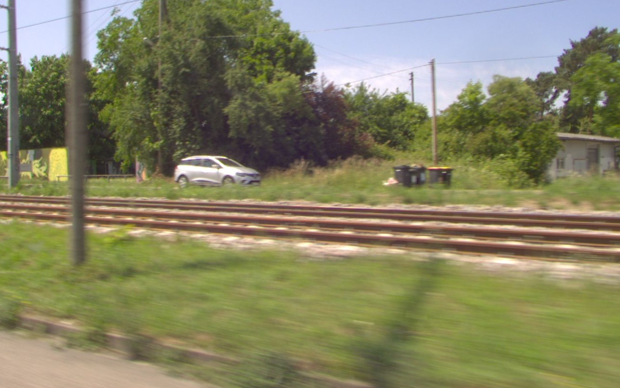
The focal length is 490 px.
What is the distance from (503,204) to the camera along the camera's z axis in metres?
11.2

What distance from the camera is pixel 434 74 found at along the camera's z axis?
25.7 metres

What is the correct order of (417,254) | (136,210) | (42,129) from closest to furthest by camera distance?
(417,254) < (136,210) < (42,129)

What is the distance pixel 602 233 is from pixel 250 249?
210 inches

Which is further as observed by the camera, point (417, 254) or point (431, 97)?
point (431, 97)

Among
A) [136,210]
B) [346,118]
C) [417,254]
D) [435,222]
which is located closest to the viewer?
[417,254]

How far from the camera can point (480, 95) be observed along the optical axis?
114 feet

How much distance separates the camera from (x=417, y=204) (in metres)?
12.0

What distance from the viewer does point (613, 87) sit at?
2626 cm

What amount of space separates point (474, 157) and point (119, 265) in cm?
3007

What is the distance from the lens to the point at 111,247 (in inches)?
263

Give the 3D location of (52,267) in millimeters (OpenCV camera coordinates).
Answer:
(-3239, 896, 6020)

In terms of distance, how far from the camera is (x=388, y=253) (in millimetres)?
6169

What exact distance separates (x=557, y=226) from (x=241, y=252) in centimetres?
549

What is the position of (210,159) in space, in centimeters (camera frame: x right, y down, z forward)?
(-451, -149, 2178)

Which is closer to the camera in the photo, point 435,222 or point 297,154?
point 435,222

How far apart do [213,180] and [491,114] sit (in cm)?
2128

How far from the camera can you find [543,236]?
712cm

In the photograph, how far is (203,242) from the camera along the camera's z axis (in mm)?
6516

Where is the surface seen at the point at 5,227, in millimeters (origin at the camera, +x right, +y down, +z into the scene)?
(-5205, 558, 8085)

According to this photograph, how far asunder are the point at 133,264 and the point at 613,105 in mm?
28213

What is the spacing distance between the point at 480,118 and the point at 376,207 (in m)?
25.5

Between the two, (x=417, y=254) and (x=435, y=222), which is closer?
(x=417, y=254)
